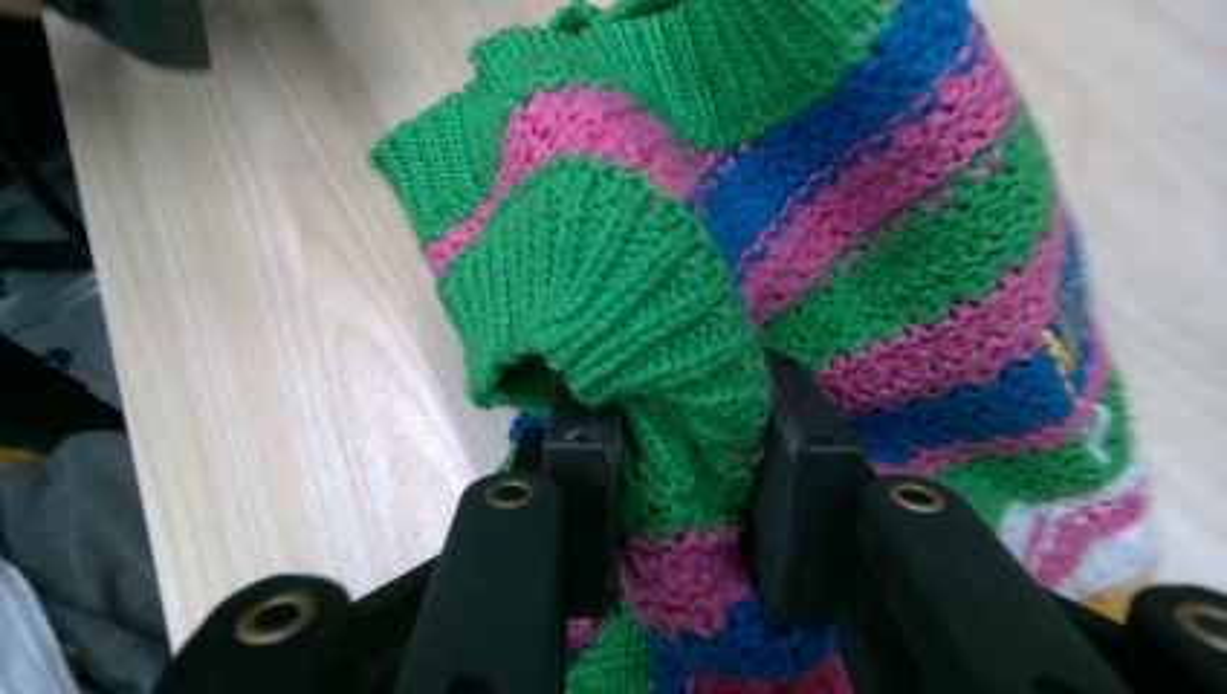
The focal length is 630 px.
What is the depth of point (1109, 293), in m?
0.131
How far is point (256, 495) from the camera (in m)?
0.160
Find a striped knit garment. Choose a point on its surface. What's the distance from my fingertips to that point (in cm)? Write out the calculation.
Where the fingertips would meet: pixel (662, 383), depth ≈ 11.2 cm
Striped knit garment: pixel (719, 180), depth ≈ 9.1 cm
Ahead = object depth - fingertip depth = 9.1 - 11.2 = -2.1 cm
Right of the fingertips ≈ 0.7 cm
Down from the fingertips ≈ -3.1 cm
Straight-line distance = √(ahead² + right² + down²) = √((-2.1)² + 0.7² + (-3.1)²) = 3.8 cm
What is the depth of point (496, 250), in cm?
8.7
